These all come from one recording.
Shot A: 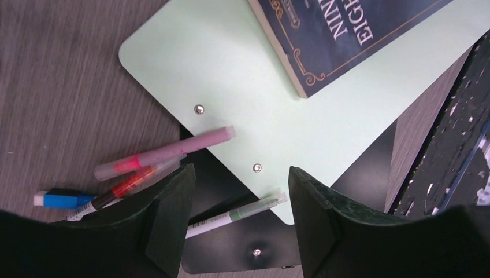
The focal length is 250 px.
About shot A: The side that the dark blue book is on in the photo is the right.
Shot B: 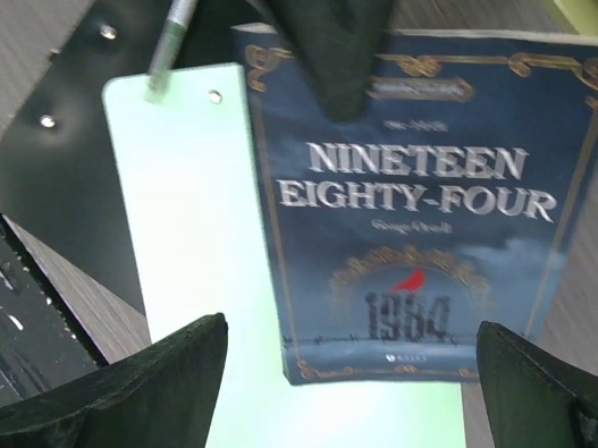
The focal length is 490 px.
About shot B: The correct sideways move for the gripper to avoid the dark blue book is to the left.
